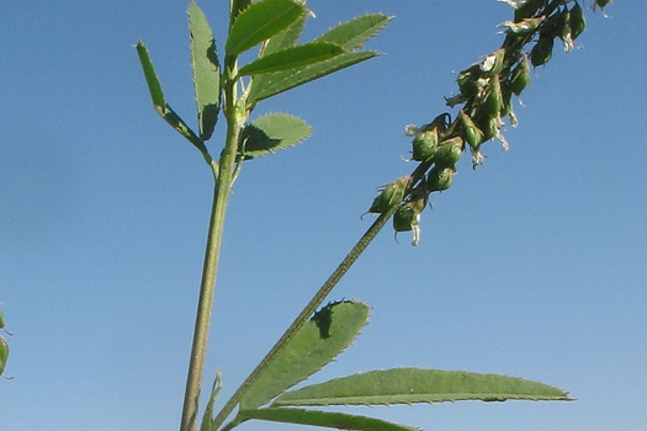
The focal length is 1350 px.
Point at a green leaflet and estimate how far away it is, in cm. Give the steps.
Pixel: (423, 388)
Opposite edges: (277, 395), (563, 392)
Size in pixels = sqrt((563 - 277)^2 + (395 - 392)^2) = 286 px
Physical size: about 2.5 cm
Depth = focal length * physical size / size in pixels = 1350 * 2.5 / 286 = 11.8 cm
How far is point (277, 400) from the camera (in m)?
0.120
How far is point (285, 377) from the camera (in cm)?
12.2
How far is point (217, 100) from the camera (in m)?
0.139
